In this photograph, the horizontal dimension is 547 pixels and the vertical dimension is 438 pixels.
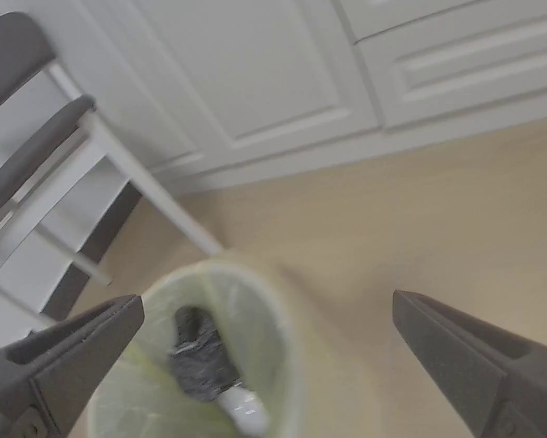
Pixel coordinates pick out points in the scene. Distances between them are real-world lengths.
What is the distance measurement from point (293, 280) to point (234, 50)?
437 mm

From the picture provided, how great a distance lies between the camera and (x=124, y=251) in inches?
34.79

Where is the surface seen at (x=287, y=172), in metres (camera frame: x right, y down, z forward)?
(0.038, -0.116, 0.688)

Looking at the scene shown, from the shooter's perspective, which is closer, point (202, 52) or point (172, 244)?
point (202, 52)

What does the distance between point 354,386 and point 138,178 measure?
1.476ft

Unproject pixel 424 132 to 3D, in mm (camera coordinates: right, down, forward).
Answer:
(306, -163, 485)

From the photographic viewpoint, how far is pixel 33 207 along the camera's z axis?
0.327 meters

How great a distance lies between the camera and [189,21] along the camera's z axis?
0.396 metres

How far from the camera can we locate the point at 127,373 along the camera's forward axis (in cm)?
25.8

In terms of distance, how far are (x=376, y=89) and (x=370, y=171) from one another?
18.5cm

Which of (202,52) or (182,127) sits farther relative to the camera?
(182,127)

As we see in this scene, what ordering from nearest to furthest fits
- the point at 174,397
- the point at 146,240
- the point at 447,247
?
the point at 174,397 < the point at 447,247 < the point at 146,240

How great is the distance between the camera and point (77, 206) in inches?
34.14

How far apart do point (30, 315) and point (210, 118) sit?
548 mm

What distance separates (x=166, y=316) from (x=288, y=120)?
430 millimetres

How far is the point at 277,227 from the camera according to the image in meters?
0.606

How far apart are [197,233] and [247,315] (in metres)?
0.308

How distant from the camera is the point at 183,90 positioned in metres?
0.532

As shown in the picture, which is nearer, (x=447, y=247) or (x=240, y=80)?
(x=447, y=247)

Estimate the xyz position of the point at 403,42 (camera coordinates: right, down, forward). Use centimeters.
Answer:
(21.2, -26.8, 34.5)

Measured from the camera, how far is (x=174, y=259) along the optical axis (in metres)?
0.717

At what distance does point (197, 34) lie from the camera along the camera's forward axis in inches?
16.35

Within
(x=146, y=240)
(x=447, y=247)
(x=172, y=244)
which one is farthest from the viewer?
(x=146, y=240)
